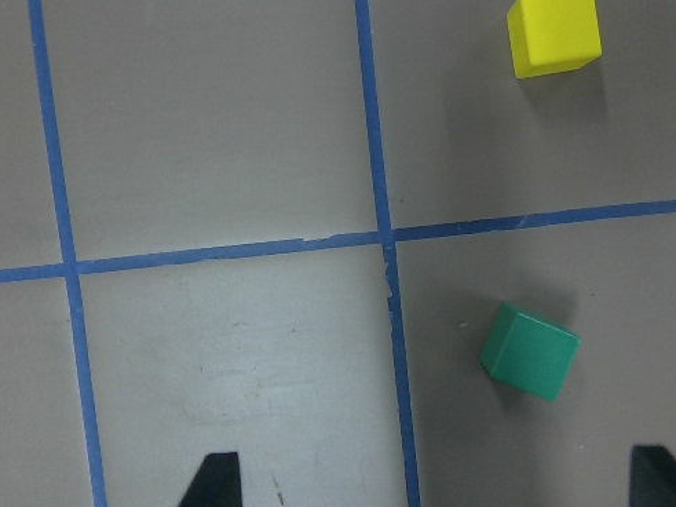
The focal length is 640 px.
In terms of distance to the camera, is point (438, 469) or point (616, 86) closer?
point (616, 86)

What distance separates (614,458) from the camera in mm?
492

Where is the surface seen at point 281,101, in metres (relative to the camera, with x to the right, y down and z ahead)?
(-0.042, -0.114, 0.479)

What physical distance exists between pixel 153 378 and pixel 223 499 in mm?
389

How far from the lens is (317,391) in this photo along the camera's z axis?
0.498 meters

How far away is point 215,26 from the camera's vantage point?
477 millimetres

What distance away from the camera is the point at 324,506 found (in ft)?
1.660

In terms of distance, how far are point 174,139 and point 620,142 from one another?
337 mm

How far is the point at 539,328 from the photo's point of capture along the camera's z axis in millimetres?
434

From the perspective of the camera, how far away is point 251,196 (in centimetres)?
48.7

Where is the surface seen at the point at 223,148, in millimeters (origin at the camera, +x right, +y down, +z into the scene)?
(-86, -79, 485)

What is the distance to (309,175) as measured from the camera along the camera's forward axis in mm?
483

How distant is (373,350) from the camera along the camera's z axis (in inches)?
19.41

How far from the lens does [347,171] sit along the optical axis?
482 mm

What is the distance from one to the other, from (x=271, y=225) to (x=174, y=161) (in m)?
0.087

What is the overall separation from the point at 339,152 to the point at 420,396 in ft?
0.648

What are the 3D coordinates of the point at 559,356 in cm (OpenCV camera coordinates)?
(15.3, 7.1, 43.5)

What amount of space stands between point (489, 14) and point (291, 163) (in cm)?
18.6

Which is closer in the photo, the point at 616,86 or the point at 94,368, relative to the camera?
the point at 616,86

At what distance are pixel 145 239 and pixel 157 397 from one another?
12.2 cm

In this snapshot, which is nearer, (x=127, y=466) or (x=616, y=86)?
(x=616, y=86)
